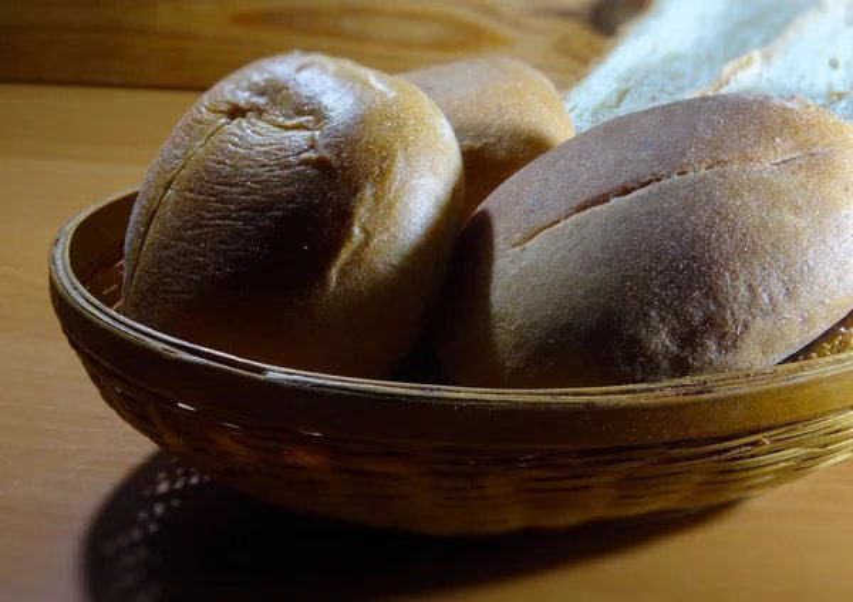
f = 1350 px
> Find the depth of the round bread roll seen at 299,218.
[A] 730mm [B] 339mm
B
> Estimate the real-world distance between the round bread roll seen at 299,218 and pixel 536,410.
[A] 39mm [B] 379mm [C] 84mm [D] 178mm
C
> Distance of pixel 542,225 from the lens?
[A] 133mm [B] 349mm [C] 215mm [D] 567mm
B
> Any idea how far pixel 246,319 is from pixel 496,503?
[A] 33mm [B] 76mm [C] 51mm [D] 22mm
B
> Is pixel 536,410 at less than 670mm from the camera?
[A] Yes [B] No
A
